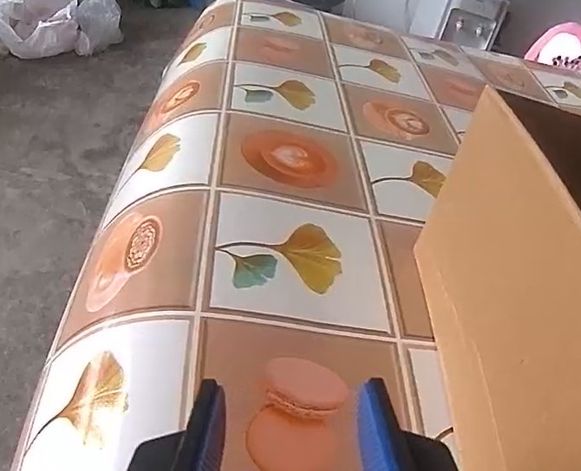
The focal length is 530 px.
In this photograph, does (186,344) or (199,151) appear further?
(199,151)

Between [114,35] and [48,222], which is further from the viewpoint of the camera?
[114,35]

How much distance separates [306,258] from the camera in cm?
30.4

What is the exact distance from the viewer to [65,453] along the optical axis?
204 mm

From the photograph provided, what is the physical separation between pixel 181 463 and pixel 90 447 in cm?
14.4

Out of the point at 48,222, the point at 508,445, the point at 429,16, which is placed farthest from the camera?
the point at 429,16

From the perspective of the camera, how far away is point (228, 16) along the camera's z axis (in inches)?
23.24

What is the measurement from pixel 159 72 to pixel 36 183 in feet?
2.050

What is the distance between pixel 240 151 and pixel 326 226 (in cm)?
8.8

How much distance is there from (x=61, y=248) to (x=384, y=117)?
0.706m

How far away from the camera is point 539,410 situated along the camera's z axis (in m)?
0.177

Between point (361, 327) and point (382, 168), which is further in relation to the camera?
point (382, 168)

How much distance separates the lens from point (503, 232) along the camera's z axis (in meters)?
0.227

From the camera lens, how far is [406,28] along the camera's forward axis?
2.213m

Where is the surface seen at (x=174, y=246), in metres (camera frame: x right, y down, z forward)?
(-0.064, 0.006, 0.291)

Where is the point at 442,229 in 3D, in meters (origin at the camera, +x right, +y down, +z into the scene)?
(0.085, -0.004, 0.292)

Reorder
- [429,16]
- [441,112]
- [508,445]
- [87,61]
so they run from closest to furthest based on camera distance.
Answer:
1. [508,445]
2. [441,112]
3. [87,61]
4. [429,16]

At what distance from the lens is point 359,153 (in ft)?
1.333

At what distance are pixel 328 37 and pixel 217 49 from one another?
0.149 m

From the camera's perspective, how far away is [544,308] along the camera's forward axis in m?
0.187

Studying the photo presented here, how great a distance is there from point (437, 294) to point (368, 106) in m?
0.235

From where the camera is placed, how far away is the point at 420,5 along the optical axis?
2113mm

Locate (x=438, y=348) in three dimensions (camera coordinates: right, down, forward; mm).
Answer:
(79, 60, 275)
